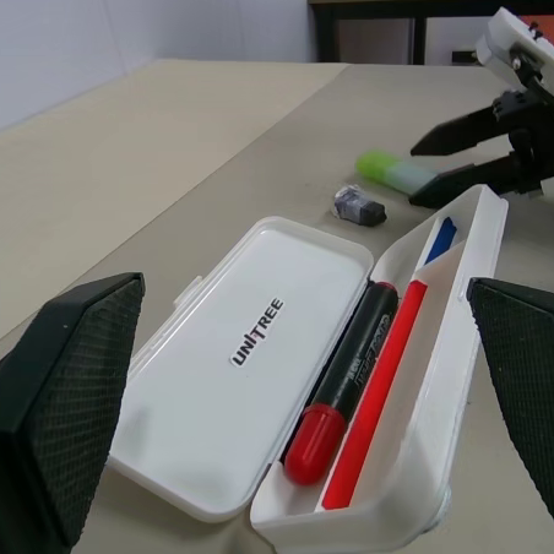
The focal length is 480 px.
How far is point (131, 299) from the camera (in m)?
0.097
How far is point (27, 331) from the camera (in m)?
0.070
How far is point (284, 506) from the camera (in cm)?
18.7
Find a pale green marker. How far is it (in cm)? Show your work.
Pixel: (380, 167)
Opposite edges: (389, 185), (400, 158)
Apparent span = √((400 − 389)² + (185 − 158)²) = 29 px
Actual span ≈ 2.5 cm
Depth = focal length × actual span / apparent span = 480 × 2.5 / 29 = 41.4 cm
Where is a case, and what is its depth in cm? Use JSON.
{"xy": [222, 381], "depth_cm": 24.4}
